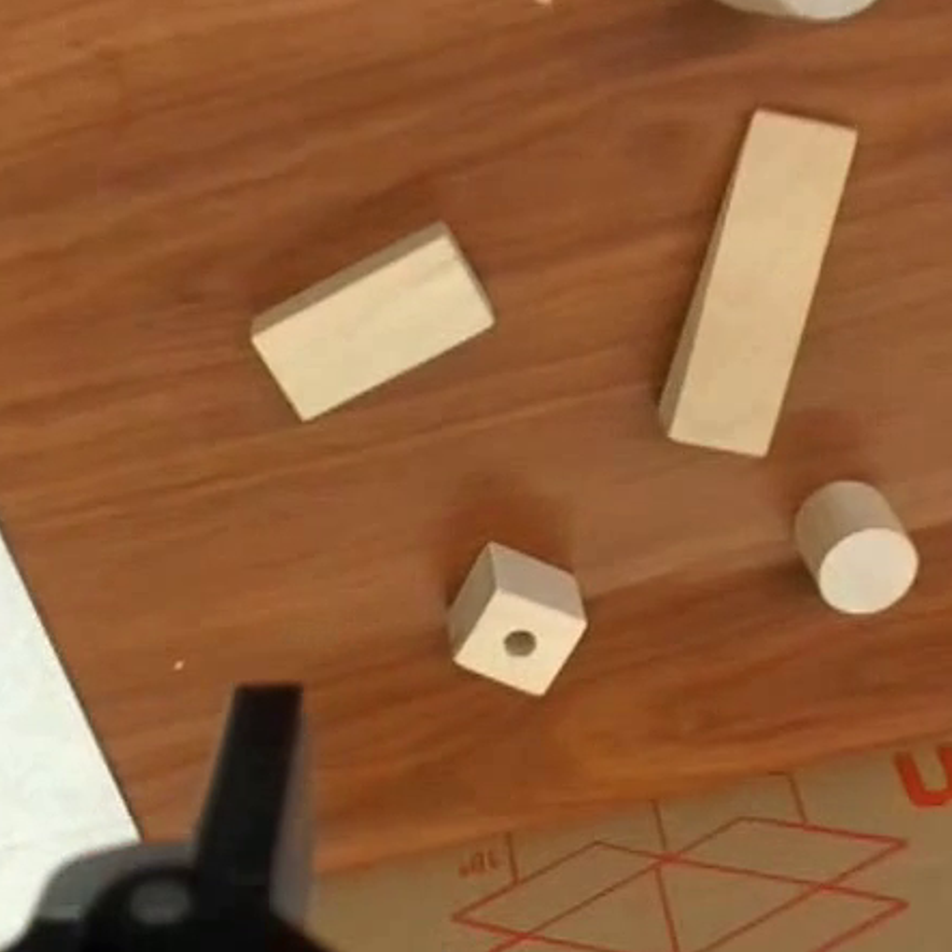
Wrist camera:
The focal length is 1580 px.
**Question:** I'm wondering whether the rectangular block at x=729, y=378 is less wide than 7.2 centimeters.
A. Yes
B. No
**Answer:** A.

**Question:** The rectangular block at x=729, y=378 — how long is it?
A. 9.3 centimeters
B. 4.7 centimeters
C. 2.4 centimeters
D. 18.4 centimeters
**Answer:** A.

